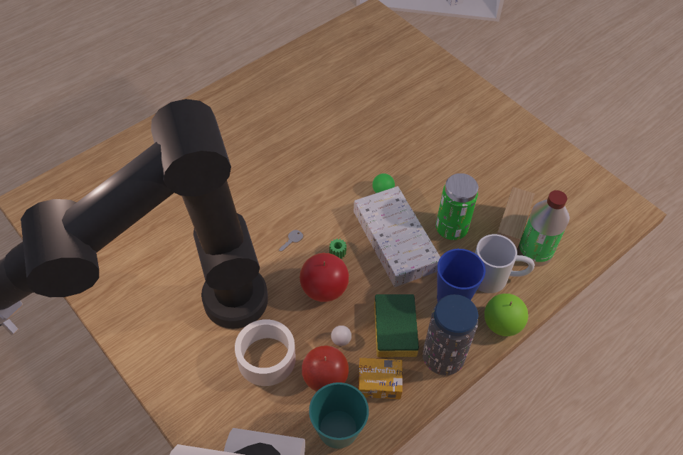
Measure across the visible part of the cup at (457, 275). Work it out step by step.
Physical span ≈ 8.2 cm
Edge pixels: (437, 275), (484, 275)
Span in the image = 484 − 437 = 47 px
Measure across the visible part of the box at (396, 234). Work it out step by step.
Physical span ≈ 9.5 cm
Edge pixels: (373, 248), (419, 223)
Span in the image = √((419 − 373)² + (248 − 223)²) = 52 px
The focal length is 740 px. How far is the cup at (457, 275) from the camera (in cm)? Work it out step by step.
Depth = focal length × physical span / span in the image = 740 × 8.2 / 47 = 129.1 cm
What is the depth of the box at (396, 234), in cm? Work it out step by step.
Depth = focal length × physical span / span in the image = 740 × 9.5 / 52 = 135.2 cm
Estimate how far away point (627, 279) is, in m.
2.275
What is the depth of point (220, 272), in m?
1.102
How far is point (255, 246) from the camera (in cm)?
133.7
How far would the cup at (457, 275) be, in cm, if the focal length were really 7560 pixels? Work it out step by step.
Depth = focal length × physical span / span in the image = 7560 × 8.2 / 47 = 1319.0 cm
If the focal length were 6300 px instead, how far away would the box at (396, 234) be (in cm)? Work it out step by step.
Depth = focal length × physical span / span in the image = 6300 × 9.5 / 52 = 1151.0 cm
